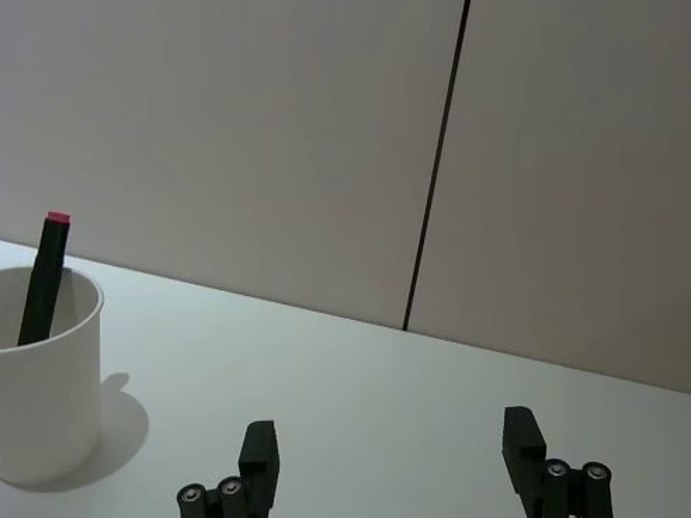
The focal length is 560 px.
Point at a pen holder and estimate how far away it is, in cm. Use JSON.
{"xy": [30, 397], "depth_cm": 30.2}
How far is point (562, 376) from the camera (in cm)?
50.6
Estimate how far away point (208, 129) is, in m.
0.477
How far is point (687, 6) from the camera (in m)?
0.362
